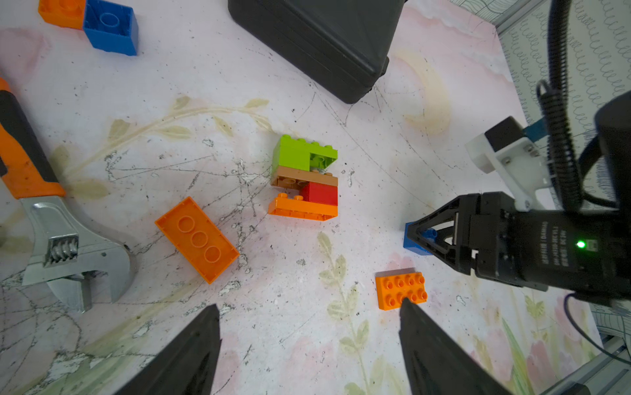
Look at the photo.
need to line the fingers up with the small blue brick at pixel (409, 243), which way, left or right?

Right.

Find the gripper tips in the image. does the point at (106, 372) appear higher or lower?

Lower.

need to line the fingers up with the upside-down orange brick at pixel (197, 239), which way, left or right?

Left.

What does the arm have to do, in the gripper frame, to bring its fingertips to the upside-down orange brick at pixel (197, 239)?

Left 9.5 cm; down 2.8 cm; forward 8.6 cm.

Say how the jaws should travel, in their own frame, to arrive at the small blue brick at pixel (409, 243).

Right 12.3 cm; down 9.0 cm; forward 15.7 cm.

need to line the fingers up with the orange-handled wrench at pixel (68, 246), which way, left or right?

Left.

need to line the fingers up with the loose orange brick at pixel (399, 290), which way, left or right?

Right.

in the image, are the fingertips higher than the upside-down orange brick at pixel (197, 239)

No.

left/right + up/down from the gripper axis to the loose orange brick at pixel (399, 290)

Right 10.0 cm; down 11.8 cm.

